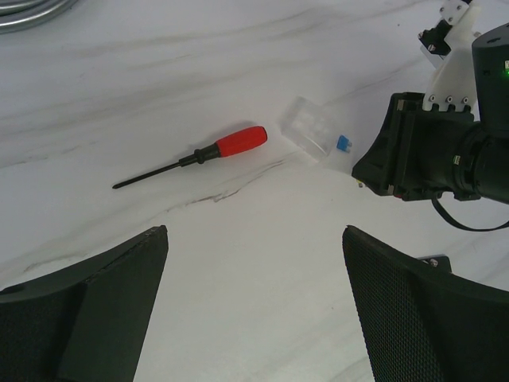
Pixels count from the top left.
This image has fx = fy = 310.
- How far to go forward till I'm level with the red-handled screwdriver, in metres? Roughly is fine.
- The remaining forward travel before the fingers are even with the red-handled screwdriver is 0.17 meters.
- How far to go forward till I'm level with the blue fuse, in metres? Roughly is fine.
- The remaining forward travel before the fingers are even with the blue fuse is 0.22 meters.
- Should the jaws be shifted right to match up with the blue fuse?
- yes
